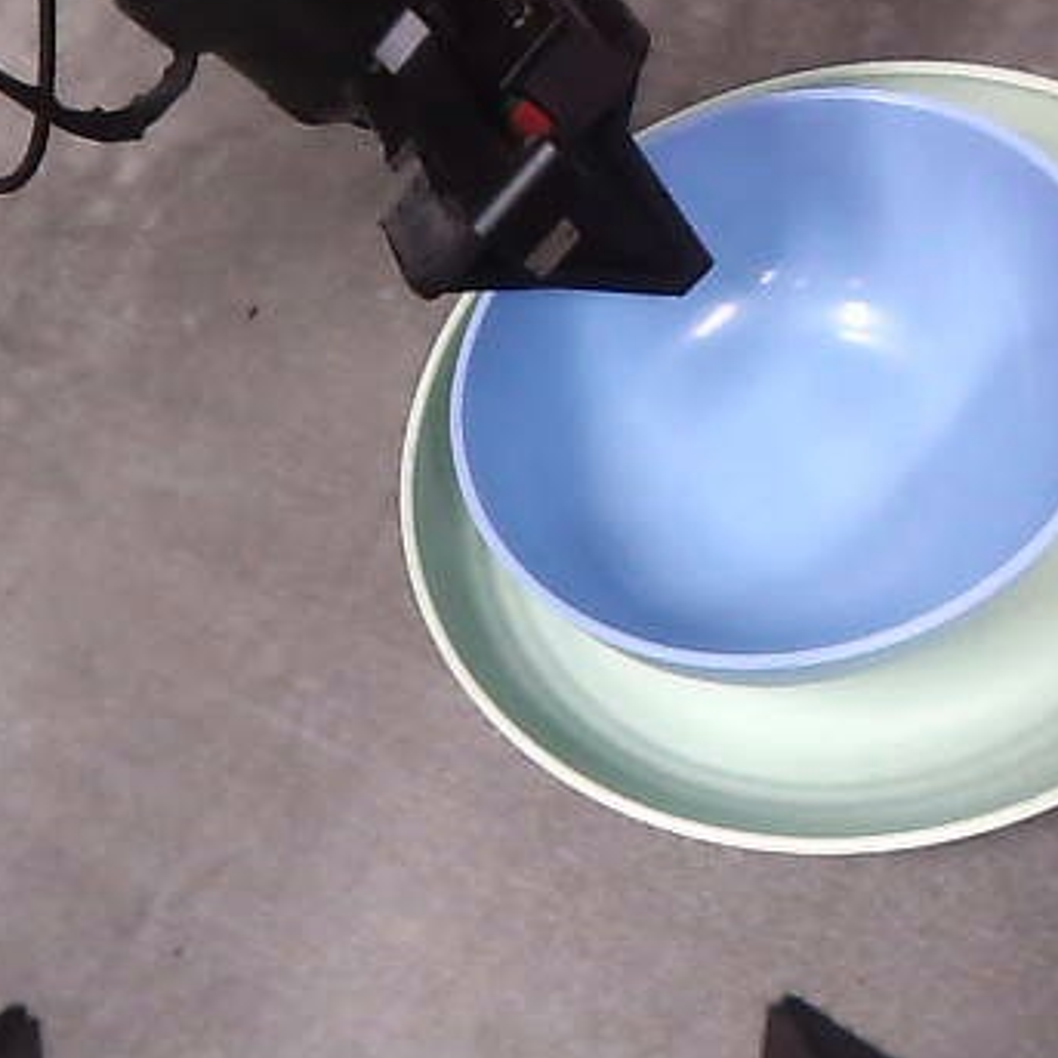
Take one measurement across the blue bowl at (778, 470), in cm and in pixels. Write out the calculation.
Actual size ≈ 13.4 cm
Edge pixels: (568, 616), (1039, 154)
Apparent size = √((1039 − 568)² + (616 − 154)²) = 660 px
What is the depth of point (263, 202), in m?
0.427
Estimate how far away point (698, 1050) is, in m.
0.301
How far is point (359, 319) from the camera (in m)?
0.400
